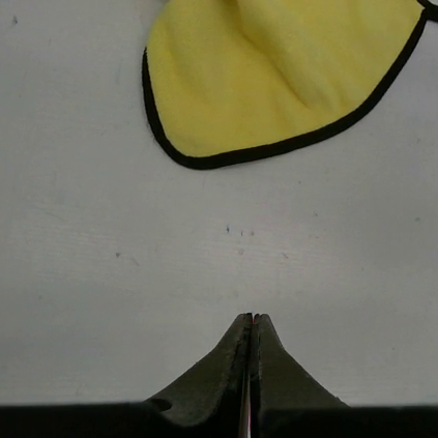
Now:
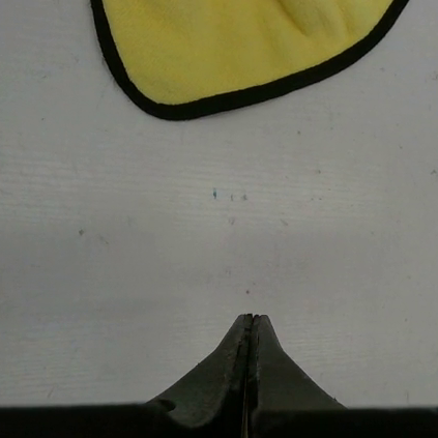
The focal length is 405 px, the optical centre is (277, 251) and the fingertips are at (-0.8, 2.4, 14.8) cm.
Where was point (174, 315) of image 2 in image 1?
[188, 330]
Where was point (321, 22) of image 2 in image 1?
[319, 97]
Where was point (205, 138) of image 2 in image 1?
[223, 184]
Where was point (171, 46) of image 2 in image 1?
[200, 113]
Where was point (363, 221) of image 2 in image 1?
[354, 258]
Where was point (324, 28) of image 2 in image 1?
[322, 102]
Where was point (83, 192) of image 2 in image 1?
[122, 222]
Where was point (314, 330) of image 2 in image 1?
[309, 353]
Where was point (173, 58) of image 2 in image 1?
[201, 122]
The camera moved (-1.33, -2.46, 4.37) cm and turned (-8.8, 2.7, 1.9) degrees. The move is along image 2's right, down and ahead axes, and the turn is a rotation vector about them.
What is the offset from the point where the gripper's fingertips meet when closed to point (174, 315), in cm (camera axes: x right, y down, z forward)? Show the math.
Same point in image 1: (188, 330)
Lens distortion: small
With the camera's turn undone = (188, 330) rotated by (8.8, -2.7, -1.9) degrees = (171, 271)
Shift in y = 271 − 315 = -44 px
Pixels from centre = 271 − 251 = 20 px
Depth = (focal length × move down − pixels from centre × move ahead) ÷ shift = (405 × (-2.46) − 20 × 4.37) ÷ (-44) = (-996.3 − 87.4) ÷ (-44) = -1083.7 ÷ (-44) = 24.6 cm
Right of the camera = (x − centre x) × depth ÷ focal length = (174 − 277) × 24.6 ÷ 405 = -6.3 cm
Down from the camera = (y − centre y) × depth ÷ focal length = (315 − 251) × 24.6 ÷ 405 = 3.9 cm
Offset = (right, down, depth) − fingertips = (-6.3, 3.9, 24.6) − (-0.8, 2.4, 14.8) = (-5.5, 1.5, 9.8) cm
Is that point where the fingertips would close? no
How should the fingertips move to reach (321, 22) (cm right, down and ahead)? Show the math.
Same point in image 1: (319, 97)
Lens distortion: small
With the camera's turn undone = (319, 97) rotated by (8.8, -2.7, -1.9) degrees = (296, 20)
Shift in x = 296 − 321 = -25 px
Pixels from centre = 296 − 277 = 19 px
Depth = (focal length × move right − pixels from centre × move ahead) ÷ shift = (405 × (-1.33) − 19 × 4.37) ÷ (-25) = (-538.65 − 83.03) ÷ (-25) = -621.68 ÷ (-25) = 24.9 cm
Right of the camera ≈ 2.8 cm
Down from the camera ≈ -14.3 cm
Offset = (right, down, depth) − fingertips = (2.8, -14.3, 24.9) − (-0.8, 2.4, 14.8) = (3.6, -16.7, 10.1) cm
Is that point where the fingertips would close? no
